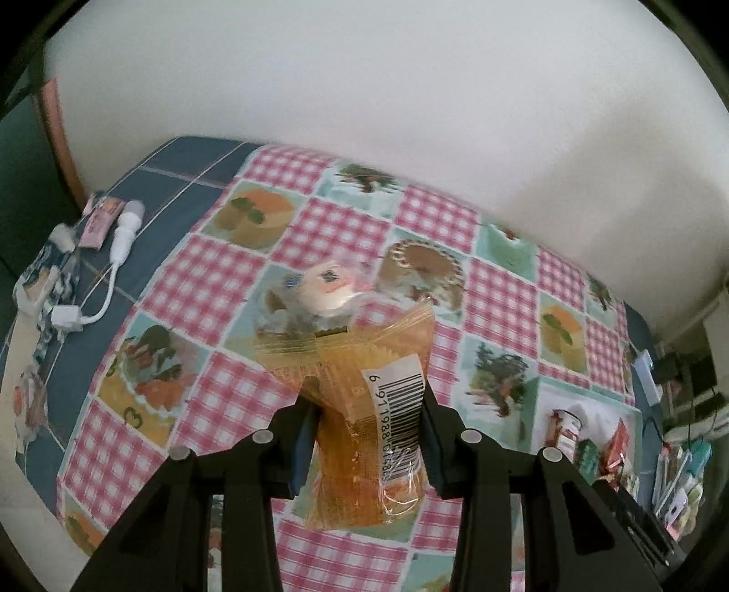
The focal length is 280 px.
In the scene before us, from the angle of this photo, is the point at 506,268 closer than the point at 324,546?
No

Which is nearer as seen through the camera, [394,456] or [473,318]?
[394,456]

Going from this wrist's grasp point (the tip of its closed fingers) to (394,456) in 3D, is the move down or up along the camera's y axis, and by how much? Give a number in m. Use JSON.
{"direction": "down", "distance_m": 0.019}

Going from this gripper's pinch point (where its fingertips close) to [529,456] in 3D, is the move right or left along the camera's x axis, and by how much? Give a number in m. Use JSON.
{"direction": "right", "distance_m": 0.053}

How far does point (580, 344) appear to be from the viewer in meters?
0.347

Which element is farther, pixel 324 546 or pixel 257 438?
pixel 324 546

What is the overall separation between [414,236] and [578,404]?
0.340 metres

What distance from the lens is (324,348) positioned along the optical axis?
3.83 inches

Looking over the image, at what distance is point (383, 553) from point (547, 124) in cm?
56.7

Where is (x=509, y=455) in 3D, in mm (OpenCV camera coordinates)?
(45, 44, 70)

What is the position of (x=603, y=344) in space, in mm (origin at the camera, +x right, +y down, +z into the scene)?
(424, 56, 358)

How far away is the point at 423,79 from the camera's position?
0.293 meters

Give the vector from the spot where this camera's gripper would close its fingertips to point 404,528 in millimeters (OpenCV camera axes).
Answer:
(38, 165, 72)

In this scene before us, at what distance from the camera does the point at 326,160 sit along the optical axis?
15.60 inches

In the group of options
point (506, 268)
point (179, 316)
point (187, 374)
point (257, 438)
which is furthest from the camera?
point (506, 268)

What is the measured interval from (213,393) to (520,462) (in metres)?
0.256

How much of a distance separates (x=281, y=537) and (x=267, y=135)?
601 mm

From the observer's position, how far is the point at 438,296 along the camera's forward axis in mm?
336

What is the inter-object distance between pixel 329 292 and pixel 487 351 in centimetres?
19.9

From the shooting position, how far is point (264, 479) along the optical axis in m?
0.063

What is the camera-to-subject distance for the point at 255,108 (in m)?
0.388

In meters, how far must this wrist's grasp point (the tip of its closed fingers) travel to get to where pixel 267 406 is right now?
0.150

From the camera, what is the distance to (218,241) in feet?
1.050

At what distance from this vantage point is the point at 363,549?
18.6cm

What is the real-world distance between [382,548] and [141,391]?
0.921ft

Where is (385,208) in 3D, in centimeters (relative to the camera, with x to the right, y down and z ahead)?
(3.2, -14.9, 38.0)

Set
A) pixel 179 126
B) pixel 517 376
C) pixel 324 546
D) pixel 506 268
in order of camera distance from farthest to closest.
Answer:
pixel 179 126, pixel 506 268, pixel 517 376, pixel 324 546
